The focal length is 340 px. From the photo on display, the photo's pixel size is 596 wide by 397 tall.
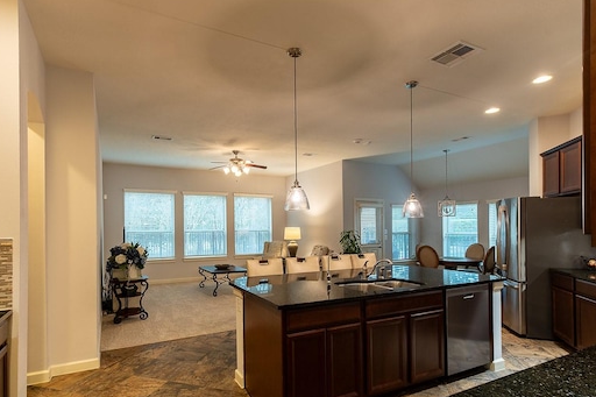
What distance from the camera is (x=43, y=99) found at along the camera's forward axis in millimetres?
2947

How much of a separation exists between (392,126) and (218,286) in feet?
16.0

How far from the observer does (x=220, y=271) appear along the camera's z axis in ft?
21.5

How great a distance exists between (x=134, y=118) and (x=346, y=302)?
12.5ft

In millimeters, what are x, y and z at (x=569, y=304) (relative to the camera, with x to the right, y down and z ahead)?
(2995, 1181, 3849)

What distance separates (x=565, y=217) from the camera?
425 centimetres

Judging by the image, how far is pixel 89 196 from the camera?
3.21 metres

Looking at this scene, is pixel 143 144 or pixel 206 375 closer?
pixel 206 375

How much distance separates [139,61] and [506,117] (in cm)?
475

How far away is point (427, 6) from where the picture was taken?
2.42 metres

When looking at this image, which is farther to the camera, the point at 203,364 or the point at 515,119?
the point at 515,119

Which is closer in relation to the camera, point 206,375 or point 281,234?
point 206,375

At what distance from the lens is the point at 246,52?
2963 millimetres

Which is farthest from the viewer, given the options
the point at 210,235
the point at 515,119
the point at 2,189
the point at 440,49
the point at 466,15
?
the point at 210,235

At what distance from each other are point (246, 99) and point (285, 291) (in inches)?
93.9

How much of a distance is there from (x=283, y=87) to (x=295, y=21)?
120cm

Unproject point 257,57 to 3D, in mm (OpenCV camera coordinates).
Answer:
(-365, -1243, 3042)

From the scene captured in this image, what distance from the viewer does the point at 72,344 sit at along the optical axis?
10.2 feet

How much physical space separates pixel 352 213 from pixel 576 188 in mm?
4387

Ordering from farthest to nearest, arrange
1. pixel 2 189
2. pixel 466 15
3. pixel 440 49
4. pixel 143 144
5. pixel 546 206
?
pixel 143 144, pixel 546 206, pixel 440 49, pixel 466 15, pixel 2 189

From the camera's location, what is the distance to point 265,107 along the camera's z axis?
14.1 feet

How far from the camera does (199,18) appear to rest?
96.5 inches

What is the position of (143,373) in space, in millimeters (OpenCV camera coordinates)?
(-1509, 1706, 3139)
